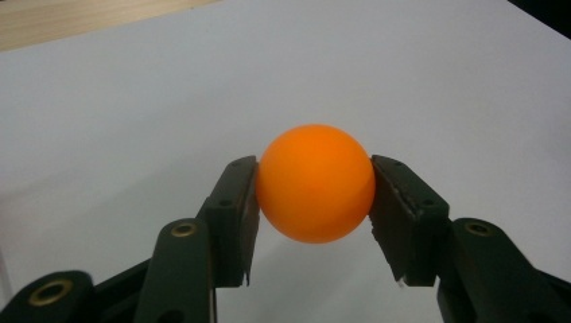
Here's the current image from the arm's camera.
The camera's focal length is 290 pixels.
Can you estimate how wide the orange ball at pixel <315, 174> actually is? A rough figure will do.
3cm
